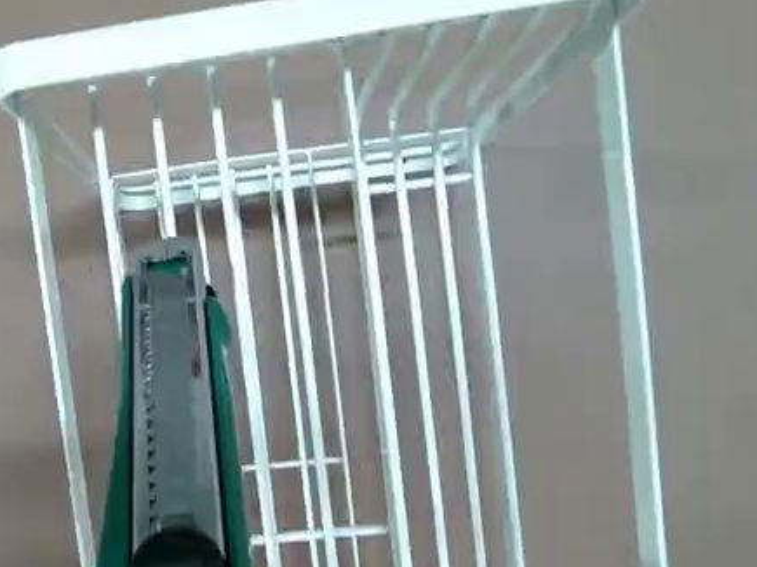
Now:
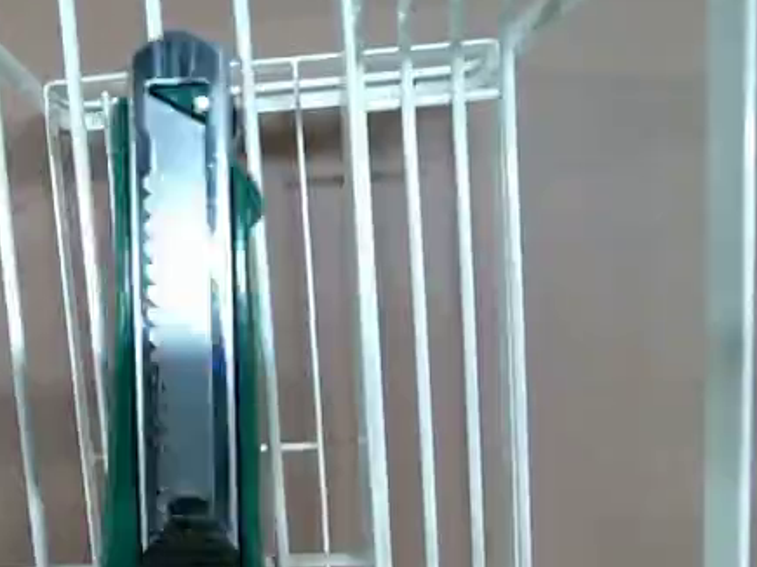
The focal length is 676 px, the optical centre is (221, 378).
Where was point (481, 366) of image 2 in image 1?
[471, 384]
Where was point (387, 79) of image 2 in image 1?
[384, 158]
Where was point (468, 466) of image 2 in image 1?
[467, 467]
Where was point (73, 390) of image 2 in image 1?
hidden
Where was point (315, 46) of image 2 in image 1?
[327, 136]
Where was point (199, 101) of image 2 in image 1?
moved
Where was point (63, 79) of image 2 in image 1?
[124, 168]
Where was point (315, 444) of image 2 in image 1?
[340, 454]
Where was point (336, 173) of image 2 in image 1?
[351, 234]
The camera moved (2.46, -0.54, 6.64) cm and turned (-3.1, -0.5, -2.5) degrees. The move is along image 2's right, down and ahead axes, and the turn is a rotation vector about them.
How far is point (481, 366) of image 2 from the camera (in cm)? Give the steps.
Match in image 1: (471, 384)
Lens distortion: small
With the camera's turn undone = (471, 384) rotated by (3.1, 0.5, 2.5) degrees = (478, 358)
Disparity in y = 358 - 366 = -8 px, too small to triangulate
Estimated depth ≈ 29.4 cm
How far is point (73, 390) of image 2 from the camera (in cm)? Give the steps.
Match in image 1: hidden, so can't triangulate
Estimated depth ≈ 30.3 cm
